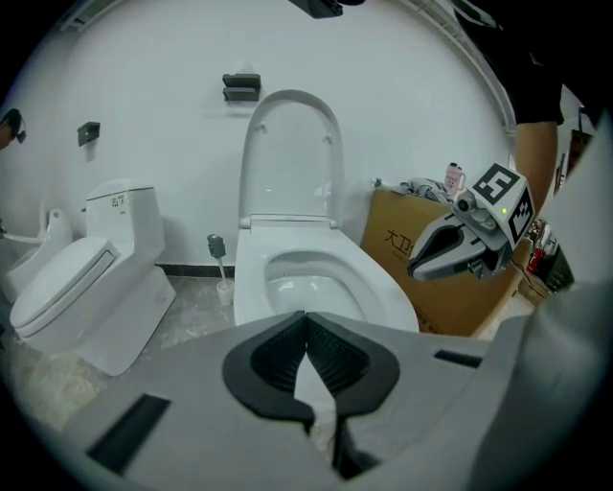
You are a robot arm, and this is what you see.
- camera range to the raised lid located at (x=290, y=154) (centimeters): 48.5
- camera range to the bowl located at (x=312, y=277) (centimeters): 51.1
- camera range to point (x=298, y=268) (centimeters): 48.8
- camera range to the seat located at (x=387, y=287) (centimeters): 28.3
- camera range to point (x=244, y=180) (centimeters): 45.5
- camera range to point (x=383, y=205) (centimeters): 74.6
